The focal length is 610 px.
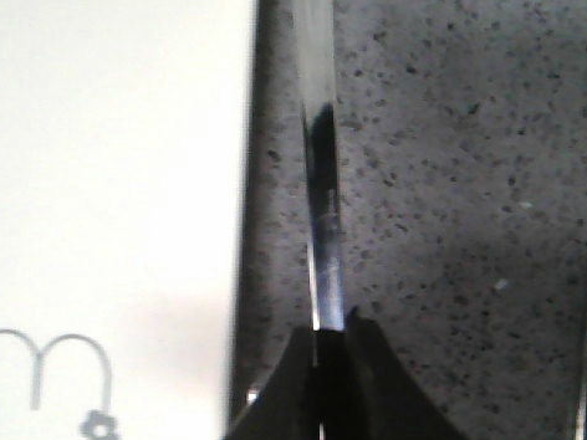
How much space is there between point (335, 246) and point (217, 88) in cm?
8.4

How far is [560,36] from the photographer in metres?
0.177

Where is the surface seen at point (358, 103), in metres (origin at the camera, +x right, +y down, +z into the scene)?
(0.020, -0.035, 0.185)

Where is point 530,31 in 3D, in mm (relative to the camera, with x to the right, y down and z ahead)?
(70, -56, 178)

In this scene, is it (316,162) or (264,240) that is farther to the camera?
(264,240)

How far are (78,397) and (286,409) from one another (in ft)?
0.418

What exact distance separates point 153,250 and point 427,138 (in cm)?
9.0

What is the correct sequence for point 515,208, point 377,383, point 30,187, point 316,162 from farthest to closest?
point 30,187, point 515,208, point 316,162, point 377,383

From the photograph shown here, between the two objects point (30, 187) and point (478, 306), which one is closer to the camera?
point (478, 306)

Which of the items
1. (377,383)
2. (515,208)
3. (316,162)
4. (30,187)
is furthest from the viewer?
(30,187)

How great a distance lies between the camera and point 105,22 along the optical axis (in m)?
0.196

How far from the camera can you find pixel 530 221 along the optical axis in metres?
0.175

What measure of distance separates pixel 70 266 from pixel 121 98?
54 mm

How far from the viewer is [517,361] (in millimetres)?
174

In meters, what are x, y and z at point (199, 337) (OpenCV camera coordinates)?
(-0.028, 0.035, 0.186)

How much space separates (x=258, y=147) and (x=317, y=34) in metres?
0.051

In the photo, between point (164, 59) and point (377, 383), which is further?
point (164, 59)

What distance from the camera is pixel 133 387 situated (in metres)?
0.189

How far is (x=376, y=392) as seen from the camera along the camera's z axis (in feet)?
0.285

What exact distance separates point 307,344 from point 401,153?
0.093 metres

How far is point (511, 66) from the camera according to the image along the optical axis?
0.179 metres

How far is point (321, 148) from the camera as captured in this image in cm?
13.3

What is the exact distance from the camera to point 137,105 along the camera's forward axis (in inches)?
7.61
